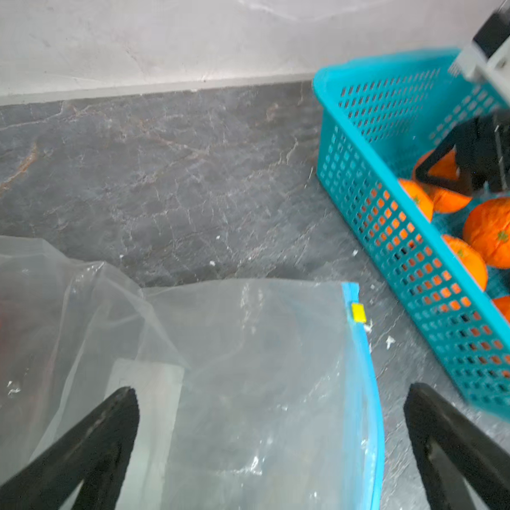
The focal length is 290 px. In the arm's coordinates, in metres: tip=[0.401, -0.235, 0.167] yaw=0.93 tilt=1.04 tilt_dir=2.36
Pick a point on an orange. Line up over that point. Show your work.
Orange: at (507, 227)
Spot straight below the gripper: (228, 421)
Offset right in the picture ≈ 0.259 m
Offset up in the picture ≈ 0.157 m
Picture right, in the arm's axes = (cos(yaw), sin(yaw)) = (cos(0.93), sin(0.93)) = (0.598, 0.802)
Picture up, in the arm's axes = (-sin(yaw), cos(yaw)) = (-0.802, 0.598)
Move = offset right × picture right + offset up × picture up = 0.259 × (0.598, 0.802) + 0.157 × (-0.802, 0.598) = (0.029, 0.302) m
New position = tip + move = (0.401, -0.235) + (0.029, 0.302) = (0.430, 0.067) m
Length of the move = √(0.029² + 0.302²) = 0.303 m
Lined up already (within 0.02 m)? 0.303 ≥ 0.02, so no
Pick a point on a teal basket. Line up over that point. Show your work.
Teal basket: at (394, 101)
Spot straight below the gripper: (228, 421)
Offset right in the picture ≈ 0.165 m
Offset up in the picture ≈ 0.309 m
Picture right, in the arm's axes = (cos(yaw), sin(yaw)) = (cos(0.93), sin(0.93)) = (0.598, 0.802)
Picture up, in the arm's axes = (-sin(yaw), cos(yaw)) = (-0.802, 0.598)
Move = offset right × picture right + offset up × picture up = 0.165 × (0.598, 0.802) + 0.309 × (-0.802, 0.598) = (-0.149, 0.317) m
New position = tip + move = (0.401, -0.235) + (-0.149, 0.317) = (0.252, 0.082) m
Length of the move = √((-0.149)² + 0.317²) = 0.350 m
Lined up already (within 0.02 m)? 0.350 ≥ 0.02, so no
